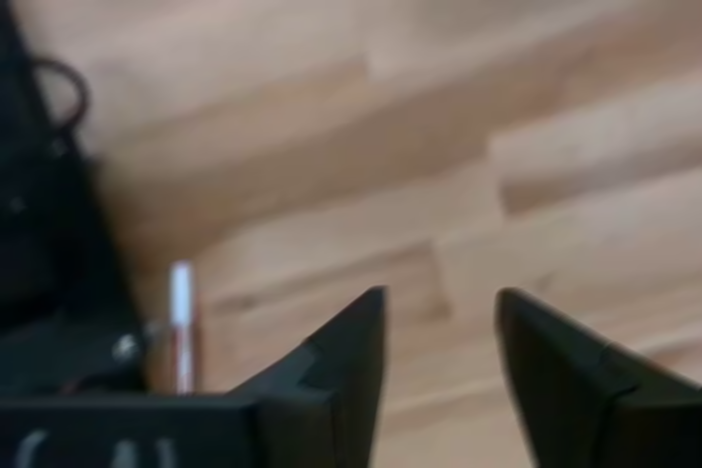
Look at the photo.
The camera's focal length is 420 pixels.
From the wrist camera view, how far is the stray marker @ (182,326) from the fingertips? 190 mm
